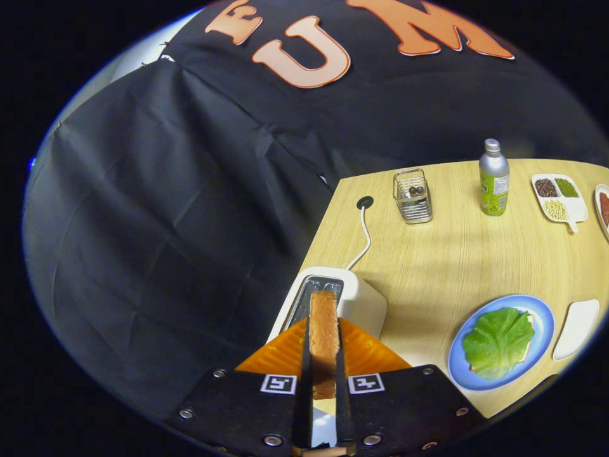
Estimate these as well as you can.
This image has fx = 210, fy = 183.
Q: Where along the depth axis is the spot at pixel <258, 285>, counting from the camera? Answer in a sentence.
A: The estimated depth of the spot at pixel <258, 285> from the camera is 905 millimeters.
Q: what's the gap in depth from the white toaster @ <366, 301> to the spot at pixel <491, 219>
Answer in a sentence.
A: Subtracting the depth of the white toaster @ <366, 301> from that of the spot at pixel <491, 219> gives 43 millimeters.
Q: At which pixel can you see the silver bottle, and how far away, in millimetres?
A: <493, 179>, 243 millimeters
